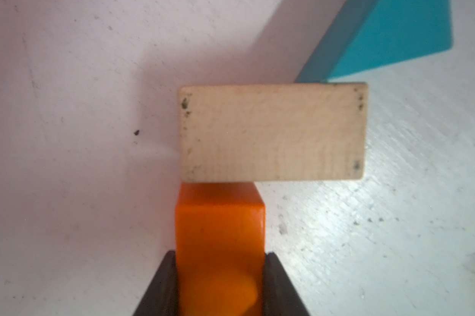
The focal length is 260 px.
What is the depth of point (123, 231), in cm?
11.4
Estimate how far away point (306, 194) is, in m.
0.110
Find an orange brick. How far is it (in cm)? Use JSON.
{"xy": [219, 210], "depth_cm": 8.0}
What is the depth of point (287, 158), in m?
0.081
